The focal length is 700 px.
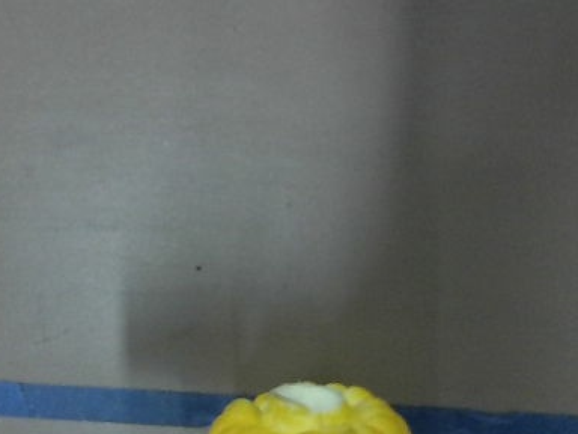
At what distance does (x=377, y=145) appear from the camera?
18.0 centimetres

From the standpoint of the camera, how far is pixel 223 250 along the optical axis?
18.3 centimetres

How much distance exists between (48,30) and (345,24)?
2.94 inches

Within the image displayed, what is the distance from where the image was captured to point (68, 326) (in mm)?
186

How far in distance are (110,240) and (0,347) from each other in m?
0.043

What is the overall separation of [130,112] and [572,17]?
0.371 ft

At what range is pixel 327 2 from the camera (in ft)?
0.577

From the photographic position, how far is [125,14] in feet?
0.579

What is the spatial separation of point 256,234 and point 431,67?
6.1cm

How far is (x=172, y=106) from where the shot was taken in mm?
179

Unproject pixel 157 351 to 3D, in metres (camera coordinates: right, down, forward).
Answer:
(-0.036, 0.036, 0.186)

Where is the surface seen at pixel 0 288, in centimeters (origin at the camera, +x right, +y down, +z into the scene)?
(-7.7, 1.9, 18.5)

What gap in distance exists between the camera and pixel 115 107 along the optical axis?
0.179 m

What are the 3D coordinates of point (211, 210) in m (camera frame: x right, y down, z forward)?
(-0.020, -0.002, 0.182)

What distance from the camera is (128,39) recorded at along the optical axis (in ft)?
0.581

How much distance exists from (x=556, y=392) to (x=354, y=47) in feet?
0.346

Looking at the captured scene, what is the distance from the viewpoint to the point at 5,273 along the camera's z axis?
0.184m

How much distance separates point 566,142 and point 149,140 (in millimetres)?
106
